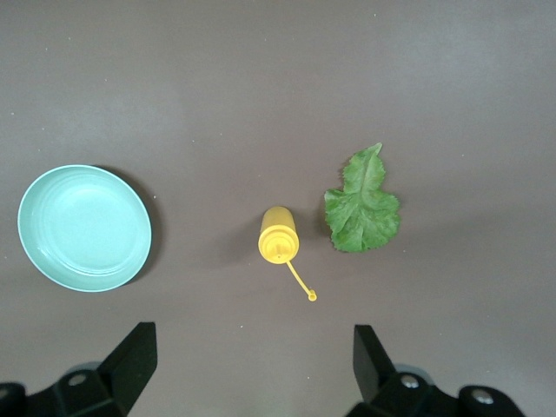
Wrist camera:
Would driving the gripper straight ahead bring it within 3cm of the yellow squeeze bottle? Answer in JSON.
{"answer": true}
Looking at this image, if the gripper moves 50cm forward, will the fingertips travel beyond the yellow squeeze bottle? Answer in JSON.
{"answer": true}
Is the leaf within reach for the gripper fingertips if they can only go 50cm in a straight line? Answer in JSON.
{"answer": true}
